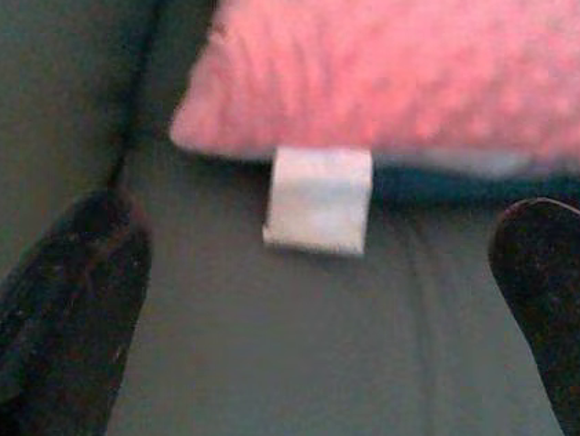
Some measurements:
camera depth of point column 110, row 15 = 0.302 m.
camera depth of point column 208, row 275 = 0.262 m.
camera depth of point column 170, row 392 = 0.233 m.
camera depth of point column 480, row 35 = 0.251 m.
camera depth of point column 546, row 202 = 0.095 m.
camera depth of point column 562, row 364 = 0.082 m.
